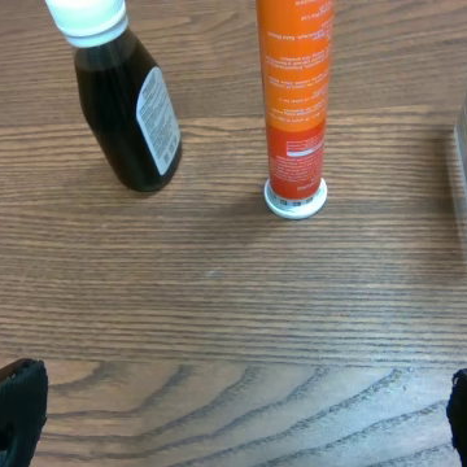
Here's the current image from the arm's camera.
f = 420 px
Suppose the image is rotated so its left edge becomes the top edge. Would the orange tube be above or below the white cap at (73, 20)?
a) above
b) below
b) below
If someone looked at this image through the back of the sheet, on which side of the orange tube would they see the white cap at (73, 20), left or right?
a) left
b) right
b) right
